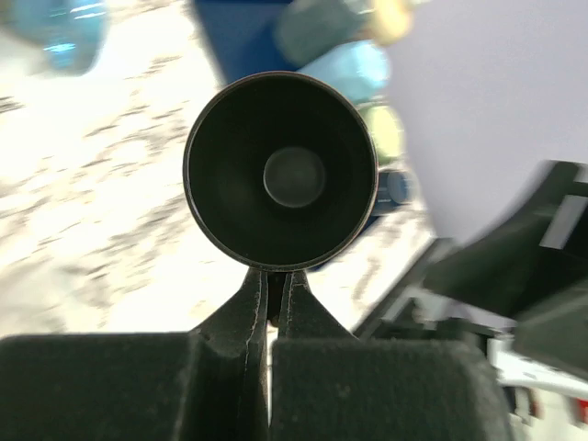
**Question:** Identify the one closer to the camera: pixel column 359, row 283 or pixel column 305, row 219.
A) pixel column 359, row 283
B) pixel column 305, row 219
**Answer:** B) pixel column 305, row 219

**Question:** Identify the one closer to the camera: pixel column 469, row 232 or pixel column 255, row 127.
A) pixel column 255, row 127
B) pixel column 469, row 232
**Answer:** A) pixel column 255, row 127

**Question:** Find the depth of pixel column 310, row 274.
A) 468 mm
B) 976 mm
C) 2032 mm
**Answer:** A) 468 mm

**Question:** From where this photo was taken, how far away is pixel column 444, row 323?
A) 489 mm
B) 960 mm
**Answer:** A) 489 mm

